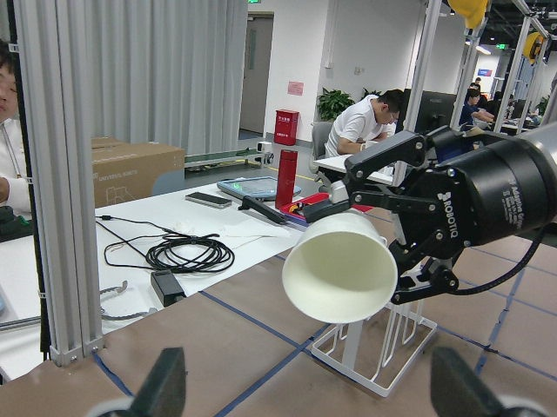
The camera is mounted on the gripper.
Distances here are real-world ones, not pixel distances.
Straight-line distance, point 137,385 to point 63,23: 456 millimetres.
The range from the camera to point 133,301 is 857 millimetres.
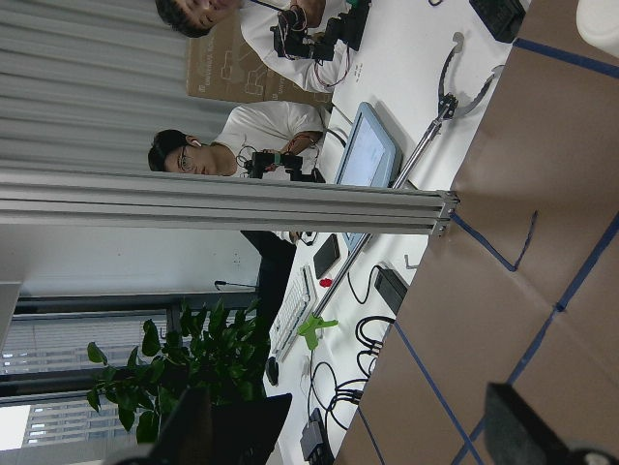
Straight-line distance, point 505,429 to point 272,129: 1533 millimetres.
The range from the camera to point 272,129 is 1590 millimetres.
